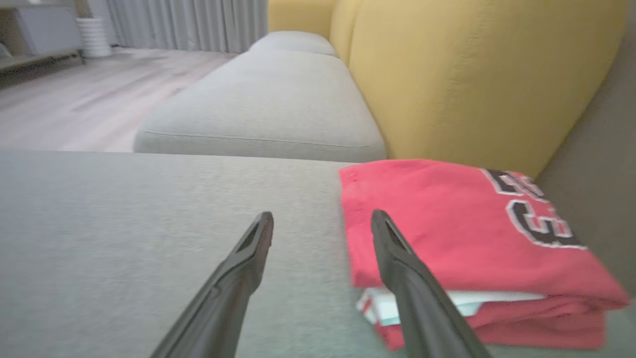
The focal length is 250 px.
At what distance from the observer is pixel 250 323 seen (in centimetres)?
16.2

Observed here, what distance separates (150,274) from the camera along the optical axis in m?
0.180

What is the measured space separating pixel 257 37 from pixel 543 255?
3.656 meters

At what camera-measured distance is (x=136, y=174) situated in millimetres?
288

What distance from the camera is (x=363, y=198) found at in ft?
0.729

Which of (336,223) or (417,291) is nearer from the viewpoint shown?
(417,291)

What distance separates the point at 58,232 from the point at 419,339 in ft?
0.937

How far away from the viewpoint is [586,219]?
0.455 metres

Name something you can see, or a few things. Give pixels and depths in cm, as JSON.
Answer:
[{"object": "yellow backrest", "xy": [472, 74], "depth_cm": 40.0}]

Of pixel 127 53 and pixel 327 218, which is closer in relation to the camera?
pixel 327 218

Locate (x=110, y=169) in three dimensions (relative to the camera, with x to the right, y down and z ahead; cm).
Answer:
(-25.5, -3.5, 29.2)

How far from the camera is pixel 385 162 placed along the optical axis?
0.801 ft

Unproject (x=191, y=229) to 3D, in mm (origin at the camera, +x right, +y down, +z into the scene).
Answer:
(-115, 28, 220)

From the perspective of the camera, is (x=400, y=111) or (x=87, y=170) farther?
(x=400, y=111)

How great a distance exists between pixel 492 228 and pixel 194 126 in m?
0.520

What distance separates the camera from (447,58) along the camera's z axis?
1.374 feet

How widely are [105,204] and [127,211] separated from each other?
0.097 ft

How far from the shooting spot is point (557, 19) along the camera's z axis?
1.123 ft
